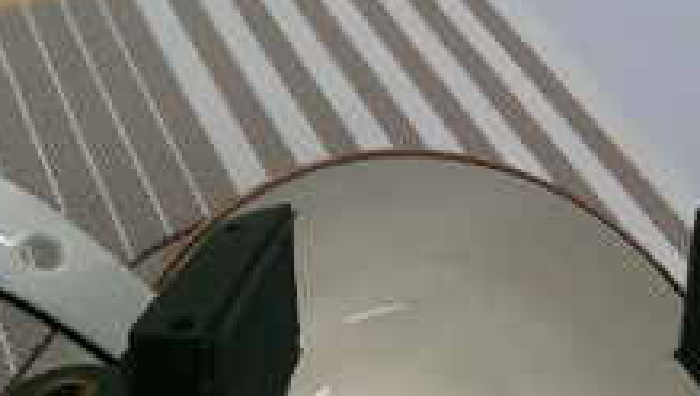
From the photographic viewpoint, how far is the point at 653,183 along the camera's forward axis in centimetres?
24.5

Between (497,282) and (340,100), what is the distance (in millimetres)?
112

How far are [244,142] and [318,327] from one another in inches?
3.61

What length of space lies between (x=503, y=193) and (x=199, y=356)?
99mm

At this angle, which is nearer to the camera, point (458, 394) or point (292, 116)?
point (458, 394)

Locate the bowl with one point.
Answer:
(474, 381)

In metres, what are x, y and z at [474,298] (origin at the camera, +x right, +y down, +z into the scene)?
(0.032, 0.026, 0.173)

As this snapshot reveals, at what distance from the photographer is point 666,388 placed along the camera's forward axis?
135mm

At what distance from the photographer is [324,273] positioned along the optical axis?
16.3 cm

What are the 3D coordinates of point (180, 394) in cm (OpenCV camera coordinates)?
(-1.7, 1.9, 7.0)

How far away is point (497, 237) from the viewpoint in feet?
0.530

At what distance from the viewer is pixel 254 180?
0.766ft

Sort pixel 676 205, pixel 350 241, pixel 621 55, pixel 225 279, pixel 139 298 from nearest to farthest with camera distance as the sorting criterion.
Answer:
pixel 225 279
pixel 139 298
pixel 350 241
pixel 676 205
pixel 621 55

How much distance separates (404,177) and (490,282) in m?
0.038

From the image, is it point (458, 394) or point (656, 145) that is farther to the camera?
point (656, 145)

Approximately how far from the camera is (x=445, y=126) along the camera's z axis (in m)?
0.253

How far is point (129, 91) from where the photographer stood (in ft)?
0.827

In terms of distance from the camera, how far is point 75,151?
0.771ft
